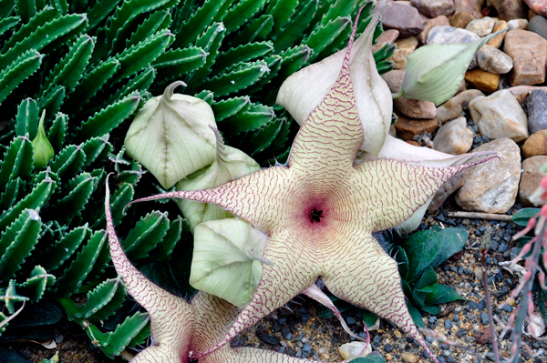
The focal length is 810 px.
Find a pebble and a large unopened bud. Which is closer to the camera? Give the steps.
Pebble: pixel (492, 179), depth ≈ 66.7 cm
Large unopened bud: pixel (172, 136), depth ≈ 55.4 cm
Depths: 55.4 < 66.7
Closer: large unopened bud
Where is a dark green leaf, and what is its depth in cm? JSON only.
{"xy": [108, 118], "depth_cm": 58.5}
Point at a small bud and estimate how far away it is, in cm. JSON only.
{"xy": [438, 69], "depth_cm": 63.2}
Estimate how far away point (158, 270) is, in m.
0.596
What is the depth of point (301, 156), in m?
0.554
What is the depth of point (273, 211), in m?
0.542
